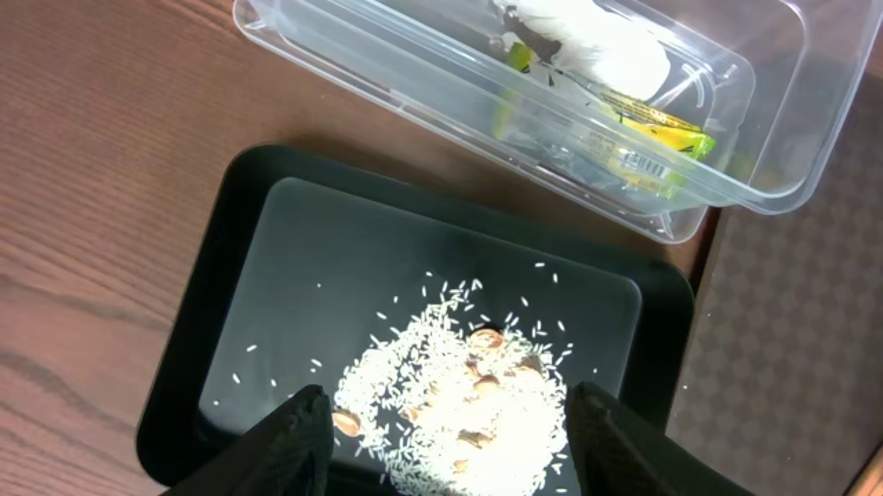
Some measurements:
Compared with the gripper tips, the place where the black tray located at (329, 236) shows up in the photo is higher.
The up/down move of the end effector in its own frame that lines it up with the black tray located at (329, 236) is 4 cm down.
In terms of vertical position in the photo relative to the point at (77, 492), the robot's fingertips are further up.
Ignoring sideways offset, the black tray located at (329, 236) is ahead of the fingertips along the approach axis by 18 cm.
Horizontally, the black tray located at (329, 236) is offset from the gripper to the left.
